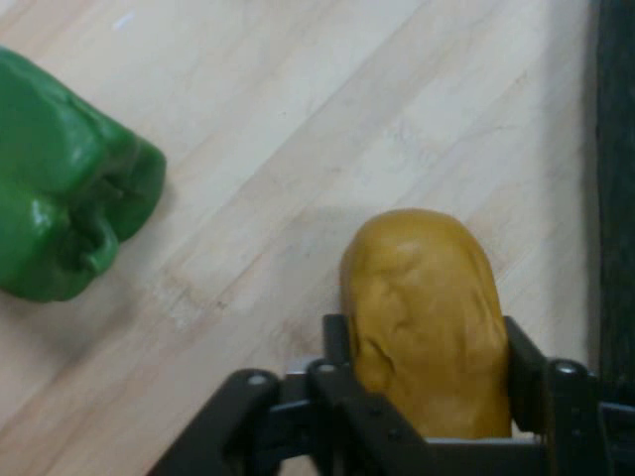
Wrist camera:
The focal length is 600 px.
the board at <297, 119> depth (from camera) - 24.2 cm
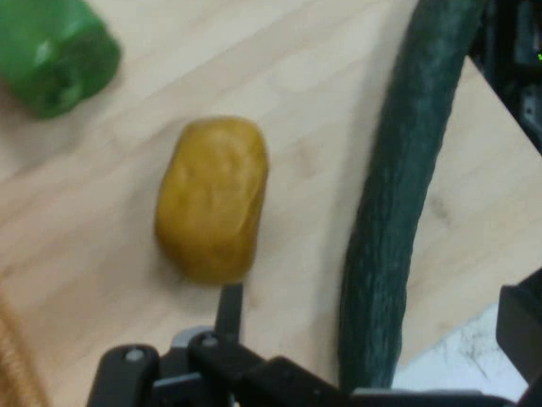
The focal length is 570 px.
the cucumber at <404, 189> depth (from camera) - 31.1 cm
